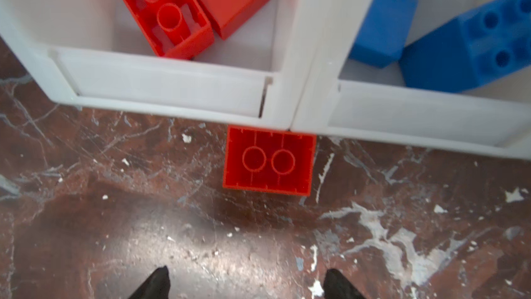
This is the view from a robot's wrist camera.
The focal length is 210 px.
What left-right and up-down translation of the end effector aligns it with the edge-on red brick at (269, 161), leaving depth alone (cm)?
1.5 to the right and 3.3 up

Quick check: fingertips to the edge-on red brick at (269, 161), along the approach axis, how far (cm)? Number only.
4.2

